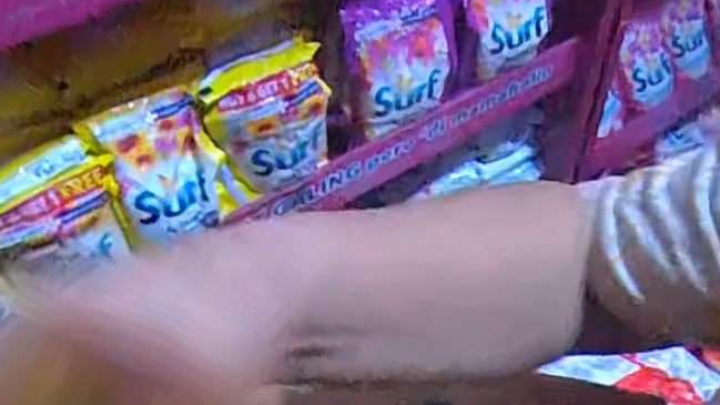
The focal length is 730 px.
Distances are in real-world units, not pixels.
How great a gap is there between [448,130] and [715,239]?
0.36 m

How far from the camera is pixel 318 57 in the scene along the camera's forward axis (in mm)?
522

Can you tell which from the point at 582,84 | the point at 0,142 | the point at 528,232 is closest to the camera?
the point at 528,232

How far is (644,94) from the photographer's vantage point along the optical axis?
0.86m

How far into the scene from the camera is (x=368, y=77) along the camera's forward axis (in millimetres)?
536

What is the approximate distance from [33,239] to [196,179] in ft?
0.35

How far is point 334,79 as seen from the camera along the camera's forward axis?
21.22 inches

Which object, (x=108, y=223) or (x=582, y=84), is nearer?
(x=108, y=223)

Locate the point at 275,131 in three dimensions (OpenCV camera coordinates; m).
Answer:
(-0.058, -0.049, 0.502)

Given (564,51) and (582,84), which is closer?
(564,51)

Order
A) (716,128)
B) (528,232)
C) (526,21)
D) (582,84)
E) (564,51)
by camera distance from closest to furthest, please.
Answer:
(528,232), (526,21), (564,51), (582,84), (716,128)

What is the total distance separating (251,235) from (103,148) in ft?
0.88

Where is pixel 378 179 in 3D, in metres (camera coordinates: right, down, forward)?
(0.015, -0.019, 0.601)

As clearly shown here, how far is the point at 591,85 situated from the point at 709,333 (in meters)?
0.52

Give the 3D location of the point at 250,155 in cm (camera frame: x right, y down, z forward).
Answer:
(-7.6, -3.2, 51.0)

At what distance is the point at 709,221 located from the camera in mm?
271

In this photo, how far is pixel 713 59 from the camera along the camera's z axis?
916 mm

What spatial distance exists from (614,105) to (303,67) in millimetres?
464

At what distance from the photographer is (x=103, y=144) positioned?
45.3cm

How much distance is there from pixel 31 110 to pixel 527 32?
0.38 m

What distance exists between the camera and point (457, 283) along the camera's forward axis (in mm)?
304

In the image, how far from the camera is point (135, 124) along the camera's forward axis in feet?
1.51
